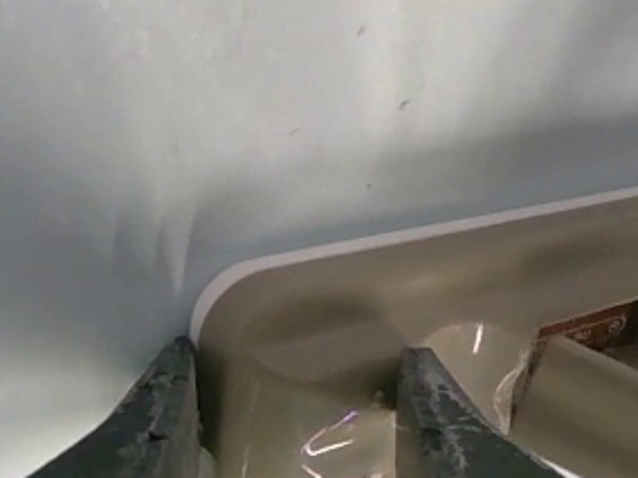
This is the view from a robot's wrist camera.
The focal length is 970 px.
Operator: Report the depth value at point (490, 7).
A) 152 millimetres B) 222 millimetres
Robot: A) 152 millimetres
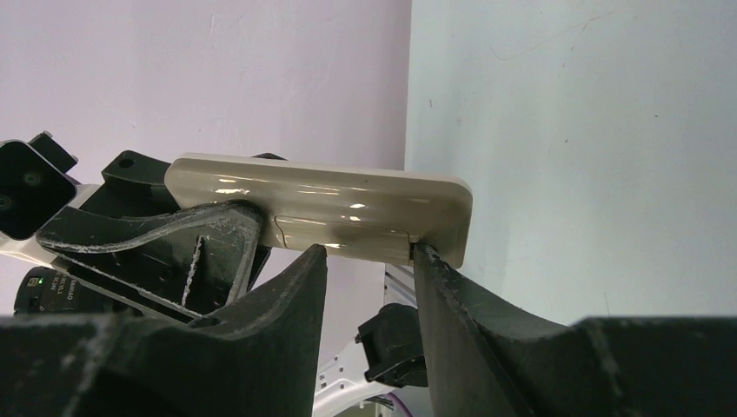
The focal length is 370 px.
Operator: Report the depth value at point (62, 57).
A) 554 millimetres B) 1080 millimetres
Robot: A) 554 millimetres
